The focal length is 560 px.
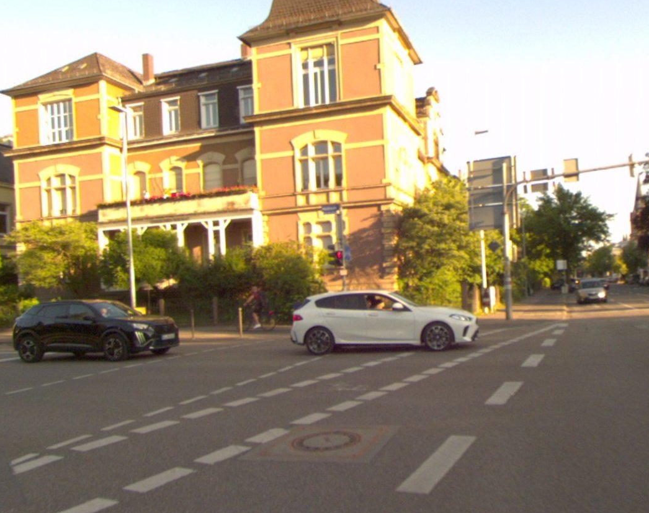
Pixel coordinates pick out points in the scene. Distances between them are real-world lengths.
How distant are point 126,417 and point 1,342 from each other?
21663 mm

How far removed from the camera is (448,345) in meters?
11.8

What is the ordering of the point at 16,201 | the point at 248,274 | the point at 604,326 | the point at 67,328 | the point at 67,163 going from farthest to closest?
the point at 16,201 > the point at 67,163 > the point at 248,274 > the point at 604,326 > the point at 67,328

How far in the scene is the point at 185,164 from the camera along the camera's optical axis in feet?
114

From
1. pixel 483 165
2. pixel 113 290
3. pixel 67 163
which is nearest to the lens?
pixel 483 165

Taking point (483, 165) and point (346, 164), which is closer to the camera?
point (483, 165)

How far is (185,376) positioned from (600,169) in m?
16.7

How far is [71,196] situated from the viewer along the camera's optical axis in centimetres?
3653

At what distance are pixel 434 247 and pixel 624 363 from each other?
16.4 meters

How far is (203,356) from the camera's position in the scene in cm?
1535

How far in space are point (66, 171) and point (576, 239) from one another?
5137cm

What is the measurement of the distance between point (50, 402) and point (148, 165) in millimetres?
27594

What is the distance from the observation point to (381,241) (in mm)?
28351

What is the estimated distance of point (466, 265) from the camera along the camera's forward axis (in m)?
32.4

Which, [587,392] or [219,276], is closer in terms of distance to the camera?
[587,392]

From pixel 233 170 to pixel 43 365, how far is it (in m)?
19.4

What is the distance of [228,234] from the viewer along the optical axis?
110ft

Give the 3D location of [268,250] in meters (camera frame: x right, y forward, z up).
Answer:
(-2.42, 27.39, 0.26)

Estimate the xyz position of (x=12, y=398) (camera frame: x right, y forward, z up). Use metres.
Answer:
(-5.45, 10.74, -2.55)

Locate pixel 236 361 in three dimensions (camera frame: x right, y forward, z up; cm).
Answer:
(-196, 1351, -249)

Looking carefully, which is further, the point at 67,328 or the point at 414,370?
the point at 67,328

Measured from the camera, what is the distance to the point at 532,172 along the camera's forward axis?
70.4ft

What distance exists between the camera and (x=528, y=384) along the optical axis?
832cm
